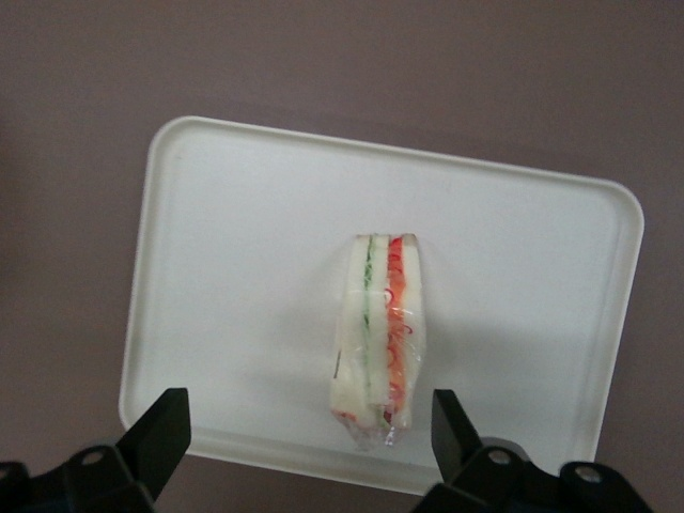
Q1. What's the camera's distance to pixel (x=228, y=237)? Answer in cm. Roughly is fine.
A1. It's about 33 cm away.

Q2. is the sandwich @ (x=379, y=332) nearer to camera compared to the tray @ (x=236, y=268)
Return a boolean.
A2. True

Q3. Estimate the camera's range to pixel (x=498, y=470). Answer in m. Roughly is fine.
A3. About 0.10 m from the camera.

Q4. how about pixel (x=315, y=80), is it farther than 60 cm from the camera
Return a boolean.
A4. False

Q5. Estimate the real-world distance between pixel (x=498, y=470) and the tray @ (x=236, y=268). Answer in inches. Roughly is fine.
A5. Around 10 in.

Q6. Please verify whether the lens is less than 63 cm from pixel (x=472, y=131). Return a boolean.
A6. True

